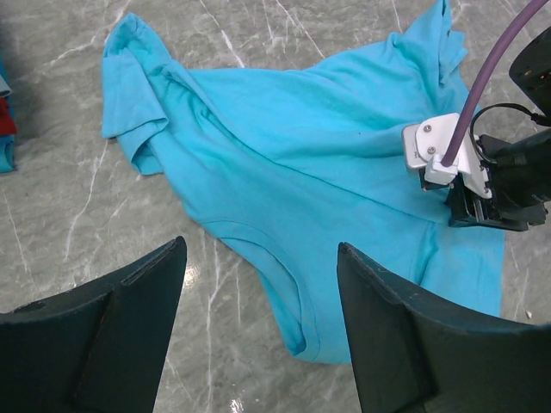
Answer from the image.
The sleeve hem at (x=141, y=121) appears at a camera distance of 35 cm.
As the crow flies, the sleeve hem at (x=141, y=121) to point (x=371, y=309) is 32 cm.
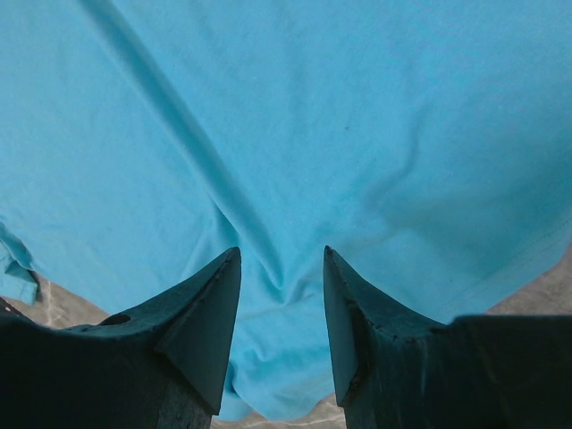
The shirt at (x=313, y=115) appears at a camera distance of 21 cm.
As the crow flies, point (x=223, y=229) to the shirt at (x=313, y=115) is 11 cm.
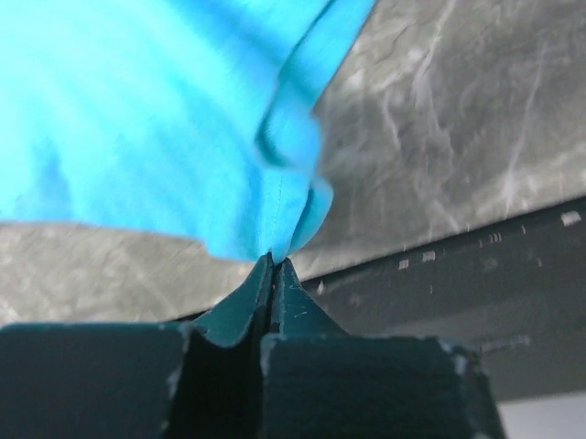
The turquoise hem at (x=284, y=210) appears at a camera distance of 14 cm.
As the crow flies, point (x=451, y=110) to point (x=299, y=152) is 5 cm.
